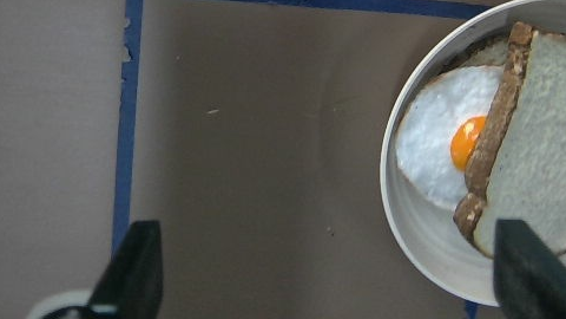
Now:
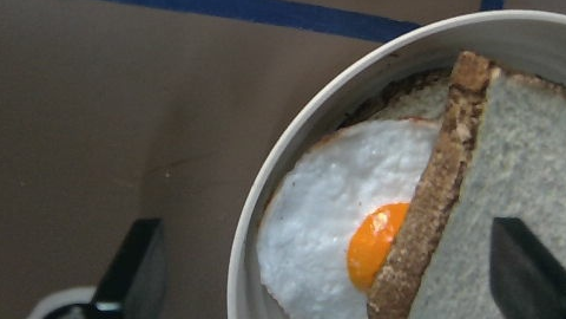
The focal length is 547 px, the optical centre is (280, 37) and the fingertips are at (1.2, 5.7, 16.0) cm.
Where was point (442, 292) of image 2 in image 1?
[509, 163]
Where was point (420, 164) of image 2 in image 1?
[492, 92]
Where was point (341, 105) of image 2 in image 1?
[441, 60]
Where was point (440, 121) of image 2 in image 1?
[504, 65]
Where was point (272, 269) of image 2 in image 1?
[405, 160]
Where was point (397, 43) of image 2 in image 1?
[476, 20]
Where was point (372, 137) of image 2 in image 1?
[461, 78]
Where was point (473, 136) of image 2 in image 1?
[524, 70]
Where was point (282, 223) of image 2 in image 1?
[409, 132]
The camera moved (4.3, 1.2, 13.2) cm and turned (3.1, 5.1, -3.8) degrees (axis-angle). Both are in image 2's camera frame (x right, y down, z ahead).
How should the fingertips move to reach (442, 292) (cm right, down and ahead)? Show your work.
Same point in image 1: (509, 163)
Lens distortion: small
With the camera's turn undone = (509, 163) rotated by (-3.1, -5.1, 3.8) degrees = (447, 203)
Disparity in y = 203 - 292 = -89 px
Pixels from centre = 203 - 37 = 166 px
Depth = (focal length * move down - pixels from centre * move ahead) / disparity = (547 * 1.2 - 166 * 13.2) / (-89) = (656.4 - 2191.2) / (-89) = -1534.8 / (-89) = 17.2 cm
Right of the camera = (x - centre x) * depth / focal length = (442 - 280) * 17.2 / 547 = 5.1 cm
Down from the camera = (y - centre y) * depth / focal length = (292 - 37) * 17.2 / 547 = 8.0 cm
From the fingertips = (right, down, depth) - fingertips = (5.1, 8.0, 17.2) - (1.2, 5.7, 16.0) = (3.9, 2.3, 1.2) cm
Between the fingers? no
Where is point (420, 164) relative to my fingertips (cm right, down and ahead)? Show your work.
Same point in image 1: (492, 92)
Lens distortion: small
With the camera's turn undone = (492, 92) rotated by (-3.1, -5.1, 3.8) degrees = (434, 132)
Disparity in y = 132 - 164 = -32 px
Pixels from centre = 132 - 37 = 95 px
Depth = (focal length * move down - pixels from centre * move ahead) / disparity = (547 * 1.2 - 95 * 13.2) / (-32) = (656.4 - 1254) / (-32) = -597.6 / (-32) = 18.7 cm
Right of the camera = (x - centre x) * depth / focal length = (420 - 280) * 18.7 / 547 = 4.8 cm
Down from the camera = (y - centre y) * depth / focal length = (164 - 37) * 18.7 / 547 = 4.3 cm
From the fingertips = (right, down, depth) - fingertips = (4.8, 4.3, 18.7) - (1.2, 5.7, 16.0) = (3.6, -1.4, 2.7) cm
Between the fingers? no
